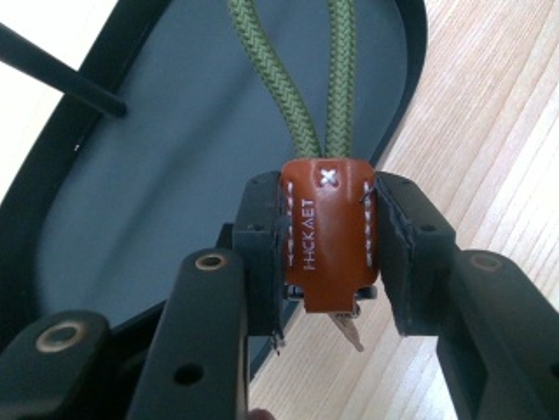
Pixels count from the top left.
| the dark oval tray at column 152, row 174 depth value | 22.5 cm |
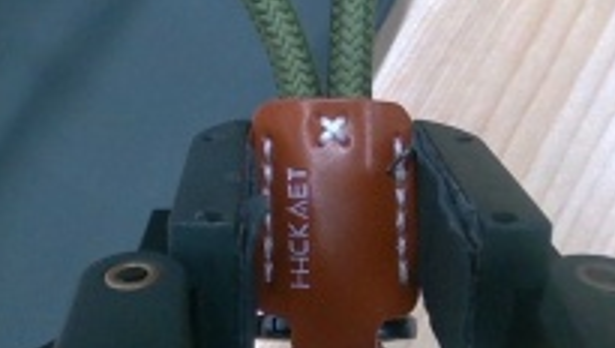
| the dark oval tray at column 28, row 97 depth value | 24.0 cm |
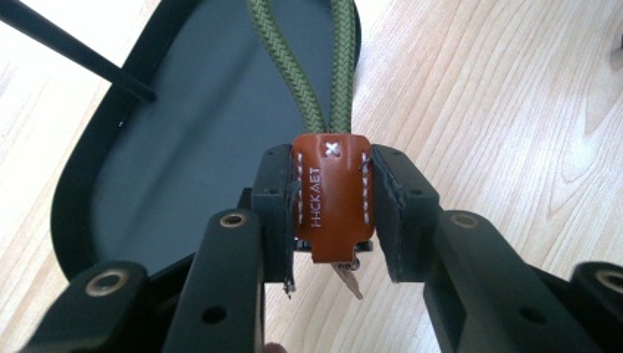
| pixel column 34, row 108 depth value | 26.3 cm |
